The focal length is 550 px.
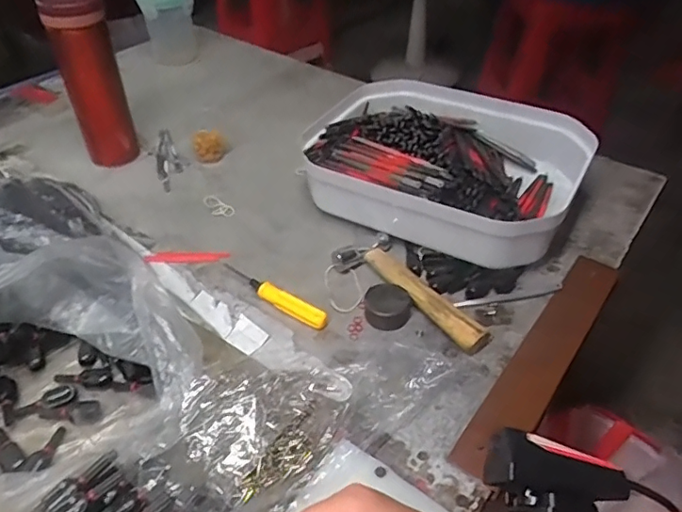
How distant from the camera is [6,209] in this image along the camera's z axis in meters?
0.47

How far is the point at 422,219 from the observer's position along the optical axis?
1.631 feet

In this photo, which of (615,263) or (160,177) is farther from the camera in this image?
(160,177)

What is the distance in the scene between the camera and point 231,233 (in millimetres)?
571

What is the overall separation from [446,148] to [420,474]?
345 millimetres

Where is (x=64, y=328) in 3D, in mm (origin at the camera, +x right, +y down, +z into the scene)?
(-220, 57, 436)

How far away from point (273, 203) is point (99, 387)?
0.27 metres

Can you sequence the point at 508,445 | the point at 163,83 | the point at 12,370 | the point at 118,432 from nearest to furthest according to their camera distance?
1. the point at 508,445
2. the point at 118,432
3. the point at 12,370
4. the point at 163,83

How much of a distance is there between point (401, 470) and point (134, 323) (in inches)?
8.92

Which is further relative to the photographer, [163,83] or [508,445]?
[163,83]

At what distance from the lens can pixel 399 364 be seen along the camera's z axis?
1.422 feet

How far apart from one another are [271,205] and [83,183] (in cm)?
22.9

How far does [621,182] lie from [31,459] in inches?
24.36

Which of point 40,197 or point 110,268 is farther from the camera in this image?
point 40,197

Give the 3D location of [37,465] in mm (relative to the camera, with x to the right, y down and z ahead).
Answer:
(-205, 142, 369)

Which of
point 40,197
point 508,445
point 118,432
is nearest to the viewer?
point 508,445

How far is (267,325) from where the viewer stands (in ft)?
1.54

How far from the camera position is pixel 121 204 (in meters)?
0.60

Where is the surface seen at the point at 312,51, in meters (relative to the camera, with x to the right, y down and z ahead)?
(-0.131, -0.933, 2.489)

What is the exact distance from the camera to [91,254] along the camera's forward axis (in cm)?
42.5

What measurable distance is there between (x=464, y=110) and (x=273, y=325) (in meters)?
0.35

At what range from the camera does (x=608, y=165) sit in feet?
2.09

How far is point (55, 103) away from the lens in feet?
2.49
